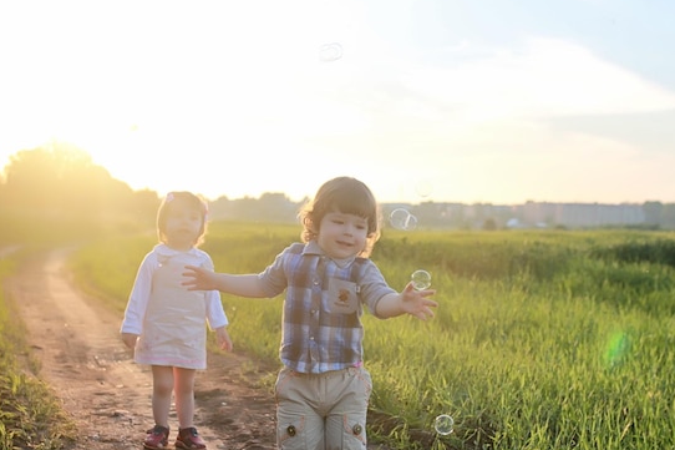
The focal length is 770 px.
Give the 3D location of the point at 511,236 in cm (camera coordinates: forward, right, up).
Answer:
(3253, 742, -48)

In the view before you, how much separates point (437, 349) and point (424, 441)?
2211mm

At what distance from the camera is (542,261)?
17.9 m

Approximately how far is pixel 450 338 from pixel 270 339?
83.7 inches

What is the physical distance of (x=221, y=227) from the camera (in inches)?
1670

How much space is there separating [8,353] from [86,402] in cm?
224

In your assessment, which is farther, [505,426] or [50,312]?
[50,312]

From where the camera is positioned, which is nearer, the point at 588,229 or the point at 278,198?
the point at 278,198

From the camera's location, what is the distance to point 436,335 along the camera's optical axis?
8.46 metres

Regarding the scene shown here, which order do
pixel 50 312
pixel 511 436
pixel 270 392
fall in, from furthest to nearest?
pixel 50 312 → pixel 270 392 → pixel 511 436

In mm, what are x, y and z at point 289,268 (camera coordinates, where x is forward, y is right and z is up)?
(3984, -249, -227)

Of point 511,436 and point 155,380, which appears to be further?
point 155,380

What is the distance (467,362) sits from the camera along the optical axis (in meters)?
6.70

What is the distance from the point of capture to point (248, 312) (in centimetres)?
1135

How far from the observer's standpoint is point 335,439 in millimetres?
3803

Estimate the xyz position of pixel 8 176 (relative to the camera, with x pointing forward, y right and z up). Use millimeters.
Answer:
(56517, -24077, 3552)

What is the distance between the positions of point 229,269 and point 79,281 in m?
4.52

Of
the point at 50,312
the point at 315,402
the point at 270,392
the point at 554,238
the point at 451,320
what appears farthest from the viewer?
the point at 554,238

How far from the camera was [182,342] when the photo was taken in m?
5.39

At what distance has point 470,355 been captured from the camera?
703 cm

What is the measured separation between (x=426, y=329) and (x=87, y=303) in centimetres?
847

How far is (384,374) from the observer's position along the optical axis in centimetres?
646

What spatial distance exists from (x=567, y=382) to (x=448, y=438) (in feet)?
4.09
